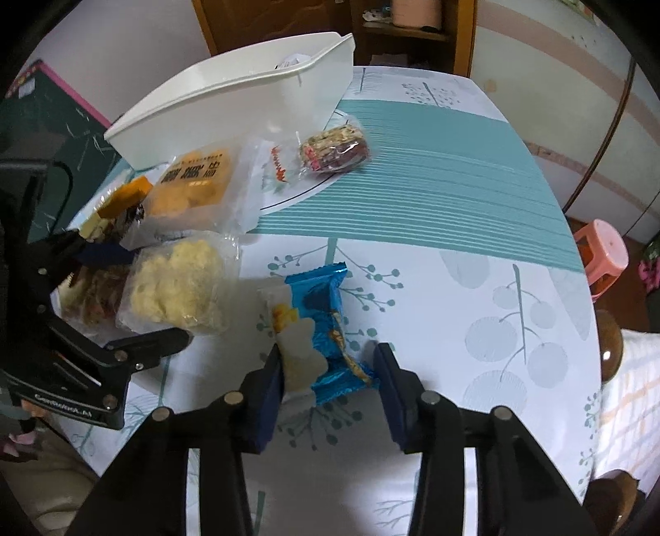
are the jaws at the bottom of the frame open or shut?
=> The jaws are open.
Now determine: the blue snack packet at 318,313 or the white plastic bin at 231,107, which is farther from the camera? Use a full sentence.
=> In this photo, of the blue snack packet at 318,313 and the white plastic bin at 231,107, the more distant one is the white plastic bin.
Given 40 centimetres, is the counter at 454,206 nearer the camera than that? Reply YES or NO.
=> YES
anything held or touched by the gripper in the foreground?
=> no clear grip, a wrapped snack is between the fingertips
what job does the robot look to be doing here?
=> It looks like it's picking up packaged snacks from the table, maybe to put them in a container.
